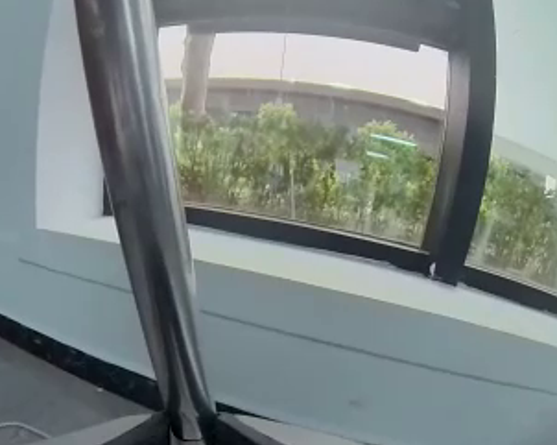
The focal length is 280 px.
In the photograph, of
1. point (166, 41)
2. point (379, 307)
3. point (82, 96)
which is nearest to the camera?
point (379, 307)

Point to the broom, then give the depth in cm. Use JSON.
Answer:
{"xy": [133, 128], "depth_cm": 6.8}

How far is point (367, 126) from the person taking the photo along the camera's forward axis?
0.771 meters

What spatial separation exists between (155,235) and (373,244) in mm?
696

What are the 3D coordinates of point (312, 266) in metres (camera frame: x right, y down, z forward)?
(0.067, 0.083, 0.548)

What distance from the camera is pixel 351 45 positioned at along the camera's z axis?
752 millimetres

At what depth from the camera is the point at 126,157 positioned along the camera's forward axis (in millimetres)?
68

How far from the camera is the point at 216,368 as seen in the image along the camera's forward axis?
46.4 centimetres

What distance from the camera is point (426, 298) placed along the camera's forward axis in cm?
50.3

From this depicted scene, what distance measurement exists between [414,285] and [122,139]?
0.620m

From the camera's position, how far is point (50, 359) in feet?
1.624

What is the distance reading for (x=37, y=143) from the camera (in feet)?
1.456

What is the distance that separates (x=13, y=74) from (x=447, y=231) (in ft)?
3.467

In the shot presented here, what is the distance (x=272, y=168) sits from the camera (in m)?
0.798

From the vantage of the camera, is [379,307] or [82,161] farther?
[82,161]

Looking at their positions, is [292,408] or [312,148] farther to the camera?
[312,148]

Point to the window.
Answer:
(325, 168)

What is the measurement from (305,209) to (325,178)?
100mm

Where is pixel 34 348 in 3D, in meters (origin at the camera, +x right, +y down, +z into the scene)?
(-0.629, 0.314, 0.497)
